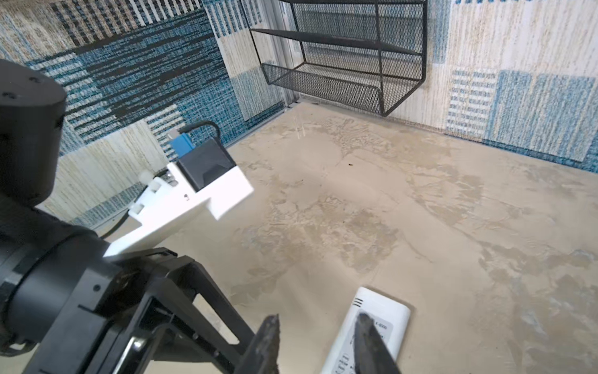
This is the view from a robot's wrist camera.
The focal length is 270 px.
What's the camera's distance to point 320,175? 46.6 centimetres
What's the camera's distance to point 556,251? 27.6 centimetres
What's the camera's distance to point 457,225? 32.9 centimetres
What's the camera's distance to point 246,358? 7.6 centimetres
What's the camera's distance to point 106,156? 56.2 centimetres
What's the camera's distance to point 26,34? 44.0 centimetres
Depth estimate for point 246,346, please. 20.3 centimetres
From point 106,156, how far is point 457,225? 63.1 centimetres
